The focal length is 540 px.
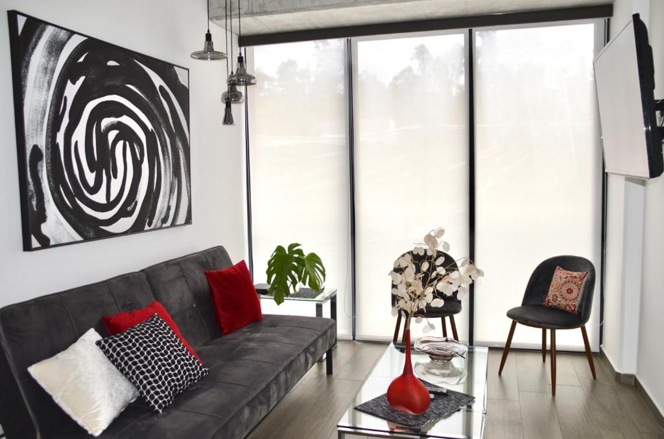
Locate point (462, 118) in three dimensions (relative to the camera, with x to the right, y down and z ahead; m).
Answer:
(1.08, -0.83, 4.46)

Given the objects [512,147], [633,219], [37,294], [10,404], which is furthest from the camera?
[512,147]

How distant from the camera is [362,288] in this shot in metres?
4.82

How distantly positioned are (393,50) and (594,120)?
170 cm

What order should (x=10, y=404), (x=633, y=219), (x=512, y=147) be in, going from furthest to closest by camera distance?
(x=512, y=147) → (x=633, y=219) → (x=10, y=404)

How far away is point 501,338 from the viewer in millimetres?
4555

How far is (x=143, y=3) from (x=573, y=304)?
11.6ft

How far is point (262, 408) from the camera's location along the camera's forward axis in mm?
2727

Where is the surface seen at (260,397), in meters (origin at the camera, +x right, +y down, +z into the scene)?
(-0.36, 0.90, 2.71)

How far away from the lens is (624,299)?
3721 millimetres

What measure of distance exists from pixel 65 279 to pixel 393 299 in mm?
2511

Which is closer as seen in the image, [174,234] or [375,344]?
[174,234]

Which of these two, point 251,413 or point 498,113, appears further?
point 498,113

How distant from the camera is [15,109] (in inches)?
98.3

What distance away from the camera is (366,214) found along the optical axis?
15.6 ft

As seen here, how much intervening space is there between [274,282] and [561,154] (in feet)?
8.15

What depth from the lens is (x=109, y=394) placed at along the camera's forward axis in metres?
2.28

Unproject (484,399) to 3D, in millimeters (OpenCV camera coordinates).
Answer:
(743, 878, 2637)

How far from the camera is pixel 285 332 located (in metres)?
3.54

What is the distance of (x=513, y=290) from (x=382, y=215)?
4.12 feet

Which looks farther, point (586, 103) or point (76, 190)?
point (586, 103)

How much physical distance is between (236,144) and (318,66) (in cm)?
101

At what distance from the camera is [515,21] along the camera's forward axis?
4266 mm
